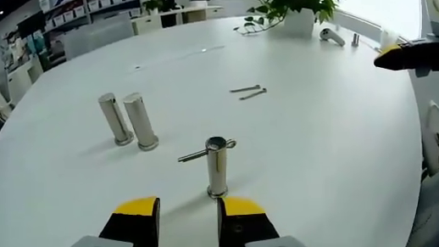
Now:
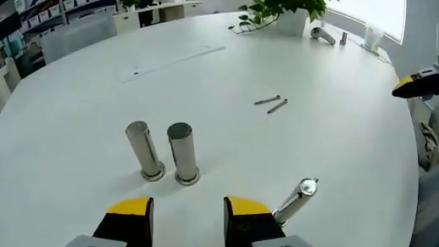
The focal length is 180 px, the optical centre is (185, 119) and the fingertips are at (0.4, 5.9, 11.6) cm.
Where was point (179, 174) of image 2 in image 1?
[140, 141]
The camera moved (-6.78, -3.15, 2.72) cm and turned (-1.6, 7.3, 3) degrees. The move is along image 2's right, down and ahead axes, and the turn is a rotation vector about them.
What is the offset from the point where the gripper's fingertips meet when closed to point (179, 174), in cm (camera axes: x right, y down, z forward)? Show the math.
In image 1: (140, 141)
Lens distortion: small
Corrected for the turn = (140, 141) rotated by (1.6, -7.3, -3) degrees = (116, 140)
Parallax in x = 116 − 179 = -63 px
Pixels from centre = 116 − 185 = -69 px
Depth = (focal length × move right − pixels from centre × move ahead) ÷ parallax = (180 × (-6.78) − (-69) × 2.72) ÷ (-63) = (-1220.4 − (-187.68)) ÷ (-63) = -1032.72 ÷ (-63) = 16.4 cm
Right of the camera = (x − centre x) × depth ÷ focal length = (179 − 185) × 16.4 ÷ 180 = -0.5 cm
Down from the camera = (y − centre y) × depth ÷ focal length = (174 − 119) × 16.4 ÷ 180 = 5.0 cm
Offset = (right, down, depth) − fingertips = (-0.5, 5.0, 16.4) − (0.4, 5.9, 11.6) = (-0.9, -0.9, 4.8) cm
If I closed now, would that point be between the fingertips? no
